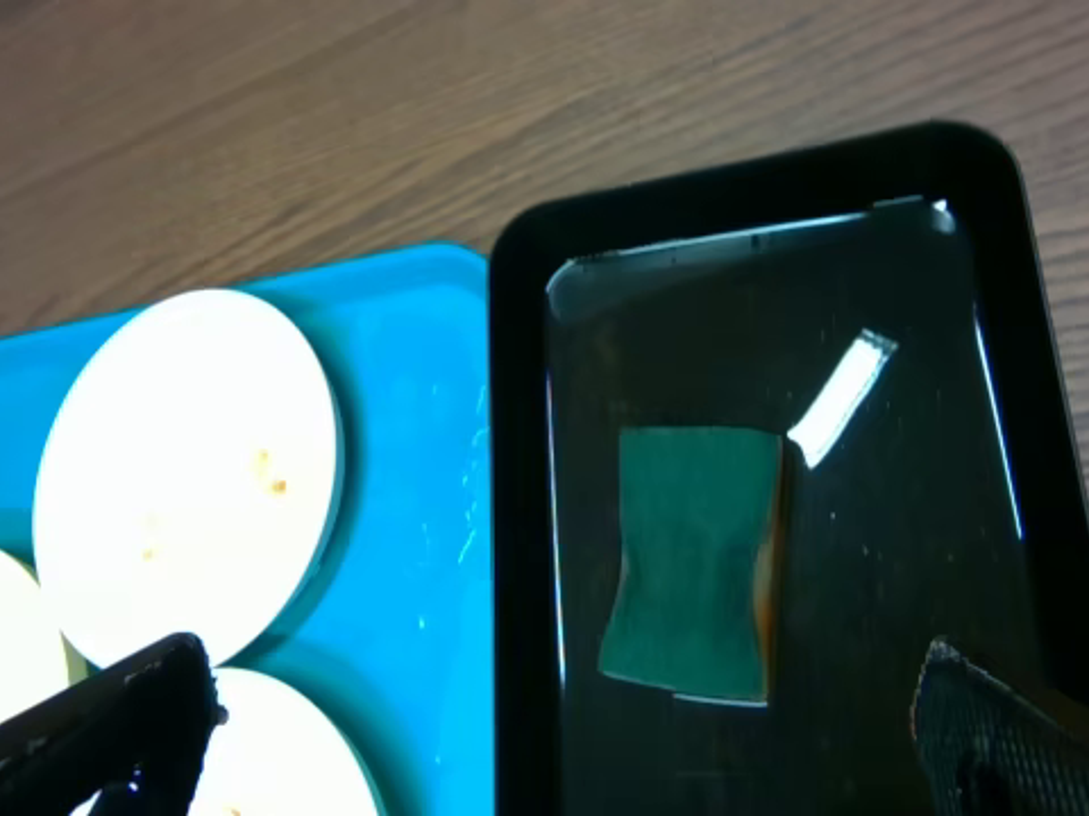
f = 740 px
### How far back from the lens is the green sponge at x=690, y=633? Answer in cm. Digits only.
24.9

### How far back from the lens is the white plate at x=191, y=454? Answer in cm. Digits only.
37.1

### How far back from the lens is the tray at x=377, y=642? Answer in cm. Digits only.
31.8

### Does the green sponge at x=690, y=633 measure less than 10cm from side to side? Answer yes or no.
Yes.

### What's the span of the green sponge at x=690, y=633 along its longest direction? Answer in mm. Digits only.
90

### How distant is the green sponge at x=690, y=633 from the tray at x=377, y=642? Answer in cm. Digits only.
14.3

